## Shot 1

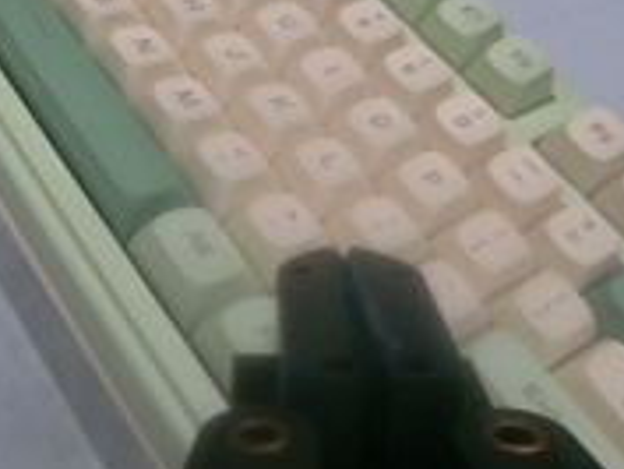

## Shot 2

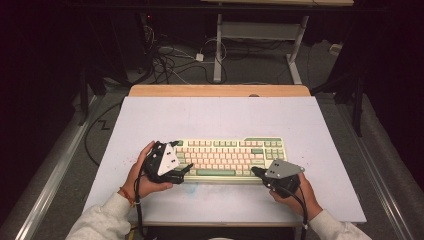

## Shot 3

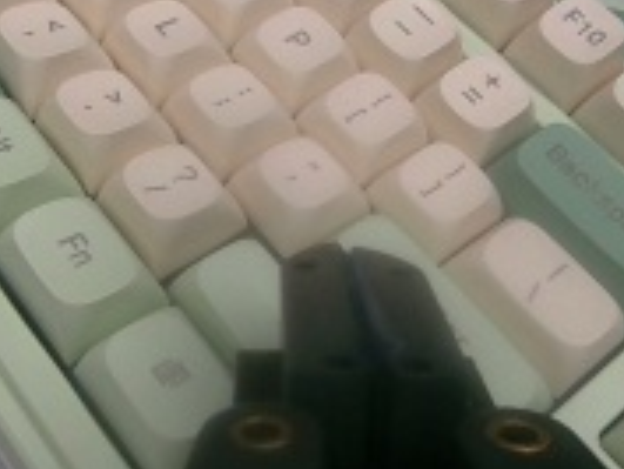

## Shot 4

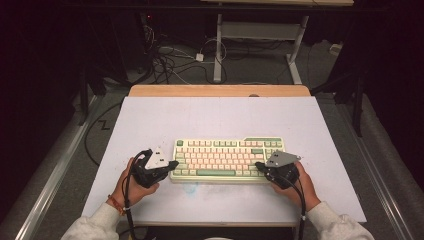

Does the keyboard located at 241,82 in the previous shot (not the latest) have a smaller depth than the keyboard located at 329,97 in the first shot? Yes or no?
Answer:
yes
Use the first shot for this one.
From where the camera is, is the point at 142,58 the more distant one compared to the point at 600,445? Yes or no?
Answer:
yes
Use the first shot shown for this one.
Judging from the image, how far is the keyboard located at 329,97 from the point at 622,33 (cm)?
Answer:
17.5
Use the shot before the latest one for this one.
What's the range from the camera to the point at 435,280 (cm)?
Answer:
11.9
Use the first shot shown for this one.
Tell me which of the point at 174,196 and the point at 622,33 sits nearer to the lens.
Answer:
point at 174,196
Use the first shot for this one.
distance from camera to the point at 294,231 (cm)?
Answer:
15.2
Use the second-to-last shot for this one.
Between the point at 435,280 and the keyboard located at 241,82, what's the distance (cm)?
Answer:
4.7
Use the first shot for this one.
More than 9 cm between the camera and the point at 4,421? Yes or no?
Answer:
yes
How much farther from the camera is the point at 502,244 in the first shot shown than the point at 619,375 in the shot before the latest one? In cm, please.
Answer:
4.2
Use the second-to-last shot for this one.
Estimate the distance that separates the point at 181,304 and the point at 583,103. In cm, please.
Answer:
8.5
